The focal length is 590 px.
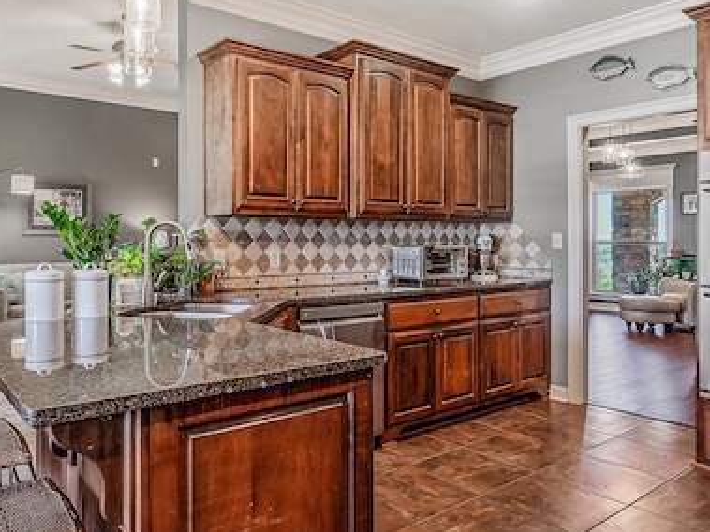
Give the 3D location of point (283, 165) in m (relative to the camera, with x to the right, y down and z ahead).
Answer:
(-0.43, -0.59, 3.40)

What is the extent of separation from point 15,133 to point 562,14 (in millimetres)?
5845

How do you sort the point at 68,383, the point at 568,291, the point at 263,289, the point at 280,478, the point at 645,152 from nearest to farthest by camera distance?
the point at 68,383 < the point at 280,478 < the point at 263,289 < the point at 568,291 < the point at 645,152

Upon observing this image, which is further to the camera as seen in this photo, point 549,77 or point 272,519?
point 549,77

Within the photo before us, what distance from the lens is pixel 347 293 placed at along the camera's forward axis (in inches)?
137

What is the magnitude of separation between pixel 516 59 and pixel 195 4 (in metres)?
2.74

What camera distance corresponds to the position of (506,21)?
4.25 meters

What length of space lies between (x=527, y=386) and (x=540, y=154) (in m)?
1.83

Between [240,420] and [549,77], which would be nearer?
[240,420]

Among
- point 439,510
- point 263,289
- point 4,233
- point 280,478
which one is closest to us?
point 280,478

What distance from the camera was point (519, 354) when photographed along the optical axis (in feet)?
14.5

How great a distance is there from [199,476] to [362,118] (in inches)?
113

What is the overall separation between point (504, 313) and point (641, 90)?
1827mm

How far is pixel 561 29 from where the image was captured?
444cm

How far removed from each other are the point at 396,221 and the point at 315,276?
899 mm

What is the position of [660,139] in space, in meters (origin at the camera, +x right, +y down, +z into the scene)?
(4.65, -1.97, 9.53)

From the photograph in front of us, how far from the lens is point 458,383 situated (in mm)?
3948

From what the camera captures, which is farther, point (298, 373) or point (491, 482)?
point (491, 482)

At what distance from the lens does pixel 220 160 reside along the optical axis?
3.32 metres

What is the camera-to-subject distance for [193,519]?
3.97 feet

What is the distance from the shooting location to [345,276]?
4.27 meters

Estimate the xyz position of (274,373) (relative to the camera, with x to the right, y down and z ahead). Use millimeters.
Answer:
(-181, 235, 1287)

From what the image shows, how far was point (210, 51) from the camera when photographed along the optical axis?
3.27 meters
